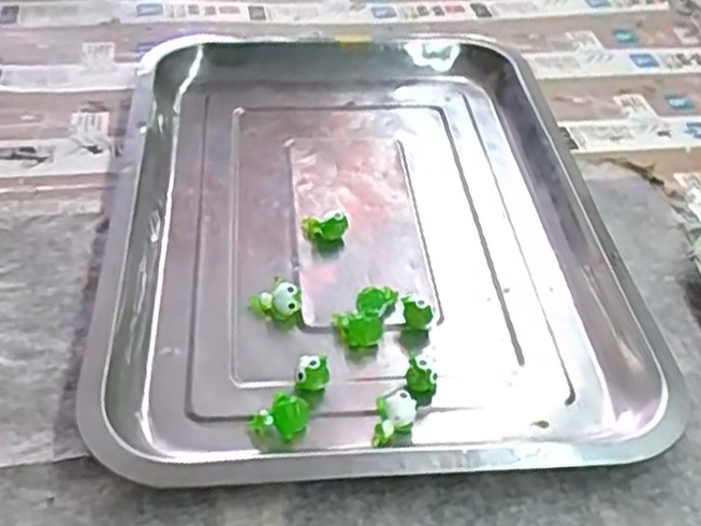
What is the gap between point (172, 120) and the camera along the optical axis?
0.488 metres

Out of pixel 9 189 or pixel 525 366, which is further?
pixel 9 189

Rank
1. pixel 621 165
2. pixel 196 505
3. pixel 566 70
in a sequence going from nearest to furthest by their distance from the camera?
1. pixel 196 505
2. pixel 621 165
3. pixel 566 70

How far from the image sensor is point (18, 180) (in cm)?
45.4

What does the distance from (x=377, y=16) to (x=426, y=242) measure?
28.8cm

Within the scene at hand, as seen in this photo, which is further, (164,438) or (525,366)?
(525,366)

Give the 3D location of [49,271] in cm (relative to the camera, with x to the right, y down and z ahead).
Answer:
(-15.6, 0.4, 40.4)

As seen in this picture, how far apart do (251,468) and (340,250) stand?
6.19 inches

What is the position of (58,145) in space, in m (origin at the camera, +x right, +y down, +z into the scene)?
(-0.180, -0.072, 0.479)

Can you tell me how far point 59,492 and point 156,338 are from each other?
8.5cm

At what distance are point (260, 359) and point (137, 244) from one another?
9.2cm

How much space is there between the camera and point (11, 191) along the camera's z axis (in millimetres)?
447

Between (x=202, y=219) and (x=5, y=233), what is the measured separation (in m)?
0.104

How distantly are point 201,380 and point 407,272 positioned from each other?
127mm

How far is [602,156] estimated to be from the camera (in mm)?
517

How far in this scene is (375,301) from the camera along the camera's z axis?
0.384 metres

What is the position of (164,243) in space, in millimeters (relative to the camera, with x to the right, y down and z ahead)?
(-99, -11, 417)

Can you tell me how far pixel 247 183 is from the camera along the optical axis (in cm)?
47.2

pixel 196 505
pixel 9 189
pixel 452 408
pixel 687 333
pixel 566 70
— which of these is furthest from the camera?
pixel 566 70

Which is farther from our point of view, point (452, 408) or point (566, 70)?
point (566, 70)

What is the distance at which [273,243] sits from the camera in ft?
1.440

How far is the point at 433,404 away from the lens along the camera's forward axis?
0.360 meters

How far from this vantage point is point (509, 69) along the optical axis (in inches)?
20.99
